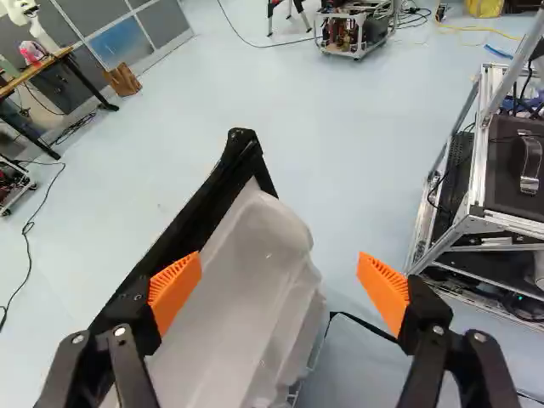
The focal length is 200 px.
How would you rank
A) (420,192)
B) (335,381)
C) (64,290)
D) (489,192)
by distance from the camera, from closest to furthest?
(489,192), (335,381), (420,192), (64,290)

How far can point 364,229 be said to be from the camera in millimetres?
967

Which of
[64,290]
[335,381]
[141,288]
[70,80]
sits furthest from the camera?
[70,80]

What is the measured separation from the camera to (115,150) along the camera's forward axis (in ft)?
6.511

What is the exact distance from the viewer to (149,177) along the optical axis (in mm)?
1613

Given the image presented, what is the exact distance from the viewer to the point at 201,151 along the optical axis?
1.625 m

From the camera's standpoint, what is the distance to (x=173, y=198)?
140.8 centimetres

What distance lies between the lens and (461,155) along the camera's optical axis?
26.50 inches

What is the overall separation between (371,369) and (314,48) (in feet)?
8.941

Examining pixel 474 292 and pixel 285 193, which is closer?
pixel 474 292

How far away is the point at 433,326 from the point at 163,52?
14.847 feet

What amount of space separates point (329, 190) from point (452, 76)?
1319mm

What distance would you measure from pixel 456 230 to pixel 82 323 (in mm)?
1648

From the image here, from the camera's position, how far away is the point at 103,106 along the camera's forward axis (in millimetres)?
2697

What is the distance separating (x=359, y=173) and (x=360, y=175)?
0.54 inches

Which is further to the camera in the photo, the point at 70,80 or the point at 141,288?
the point at 70,80

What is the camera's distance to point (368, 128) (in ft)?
4.355

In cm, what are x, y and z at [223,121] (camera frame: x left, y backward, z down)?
(50.7, -179.3, -79.8)

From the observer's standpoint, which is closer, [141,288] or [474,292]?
[141,288]

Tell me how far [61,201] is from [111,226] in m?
0.836

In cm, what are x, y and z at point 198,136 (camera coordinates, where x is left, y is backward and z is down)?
(71.2, -176.1, -65.8)

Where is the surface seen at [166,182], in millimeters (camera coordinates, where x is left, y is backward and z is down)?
(862, -1527, -225)

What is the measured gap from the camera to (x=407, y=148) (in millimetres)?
1172
